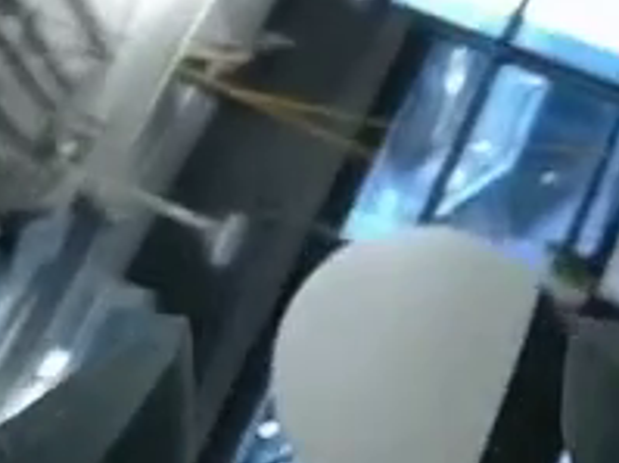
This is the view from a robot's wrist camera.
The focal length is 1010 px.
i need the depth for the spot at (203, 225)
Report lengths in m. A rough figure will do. 4.9
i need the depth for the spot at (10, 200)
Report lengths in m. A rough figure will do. 4.0
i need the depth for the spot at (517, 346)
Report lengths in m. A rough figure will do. 0.6
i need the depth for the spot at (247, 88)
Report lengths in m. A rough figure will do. 4.9
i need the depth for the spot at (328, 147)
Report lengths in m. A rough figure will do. 4.8
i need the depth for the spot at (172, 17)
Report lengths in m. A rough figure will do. 4.5
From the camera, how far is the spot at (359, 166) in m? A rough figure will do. 4.7
